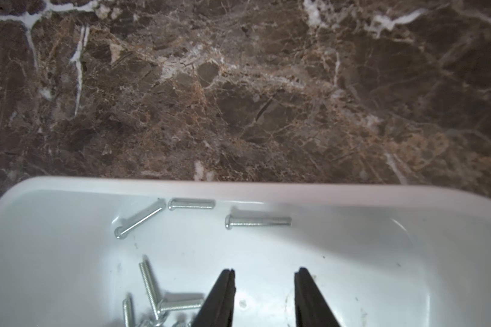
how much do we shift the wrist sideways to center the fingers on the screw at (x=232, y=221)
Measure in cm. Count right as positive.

-2.1

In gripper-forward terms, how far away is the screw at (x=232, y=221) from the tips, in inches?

1.8

